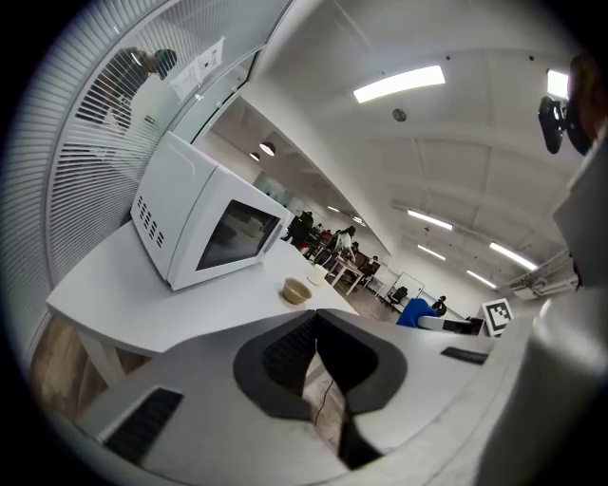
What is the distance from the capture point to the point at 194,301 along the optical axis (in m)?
0.23

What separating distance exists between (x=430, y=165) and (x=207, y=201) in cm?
359.2

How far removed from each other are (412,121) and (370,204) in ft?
8.08

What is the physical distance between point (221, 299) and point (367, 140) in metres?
3.71

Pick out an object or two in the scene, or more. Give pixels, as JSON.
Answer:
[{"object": "bowl", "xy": [295, 292]}]

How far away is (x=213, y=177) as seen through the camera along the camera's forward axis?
0.18m

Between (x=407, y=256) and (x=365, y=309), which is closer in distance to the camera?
(x=365, y=309)

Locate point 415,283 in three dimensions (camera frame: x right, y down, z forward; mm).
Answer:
(4262, 1825, 5031)

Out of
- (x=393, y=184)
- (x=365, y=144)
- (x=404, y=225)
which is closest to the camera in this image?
(x=365, y=144)

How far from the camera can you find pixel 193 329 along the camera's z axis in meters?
0.18

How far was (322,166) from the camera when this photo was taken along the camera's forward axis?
108.93 inches

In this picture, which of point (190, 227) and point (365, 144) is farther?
point (365, 144)

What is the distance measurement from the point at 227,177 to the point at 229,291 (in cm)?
28.2

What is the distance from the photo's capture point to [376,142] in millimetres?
2647

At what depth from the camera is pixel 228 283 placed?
349mm

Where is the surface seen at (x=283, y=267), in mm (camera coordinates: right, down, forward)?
(-147, 144, 723)

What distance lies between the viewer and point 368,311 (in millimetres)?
3318

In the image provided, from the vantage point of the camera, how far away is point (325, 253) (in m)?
2.93
